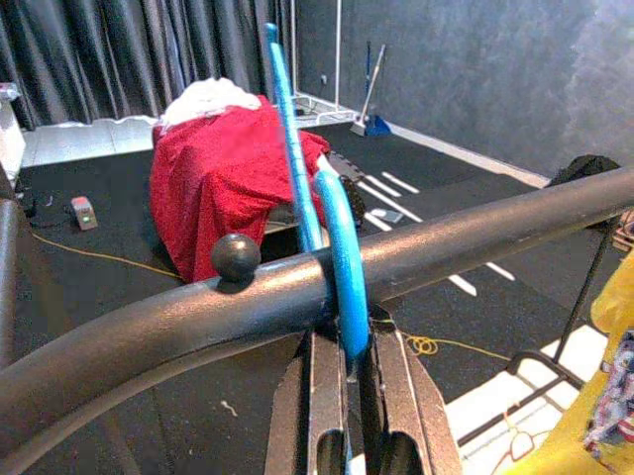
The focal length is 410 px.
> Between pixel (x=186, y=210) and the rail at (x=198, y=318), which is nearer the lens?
the rail at (x=198, y=318)
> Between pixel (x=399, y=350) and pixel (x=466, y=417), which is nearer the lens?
pixel (x=399, y=350)
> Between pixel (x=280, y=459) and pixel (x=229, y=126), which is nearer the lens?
pixel (x=280, y=459)
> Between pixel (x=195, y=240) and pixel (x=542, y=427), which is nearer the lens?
pixel (x=542, y=427)
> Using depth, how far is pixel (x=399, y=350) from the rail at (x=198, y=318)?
52 millimetres
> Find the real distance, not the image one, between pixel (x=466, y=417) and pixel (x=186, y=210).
1042 millimetres
